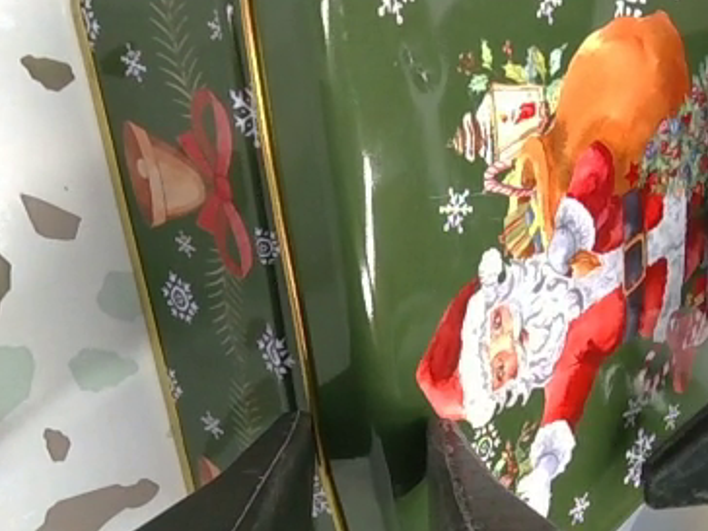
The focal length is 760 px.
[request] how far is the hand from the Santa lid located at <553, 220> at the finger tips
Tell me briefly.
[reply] About 2.3 inches straight-line.
